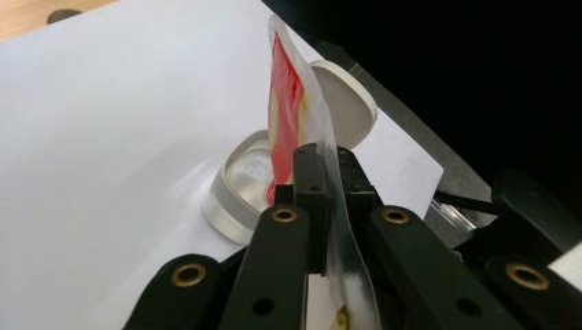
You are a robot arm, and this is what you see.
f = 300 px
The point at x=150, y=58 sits 36.1 centimeters from the camera.
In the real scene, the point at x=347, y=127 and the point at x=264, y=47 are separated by 26.6 centimeters, point to point.
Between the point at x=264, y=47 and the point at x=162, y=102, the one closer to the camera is the point at x=162, y=102.
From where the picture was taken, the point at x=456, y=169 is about 146.7 centimeters away.
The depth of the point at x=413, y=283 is 5.4 centimeters.
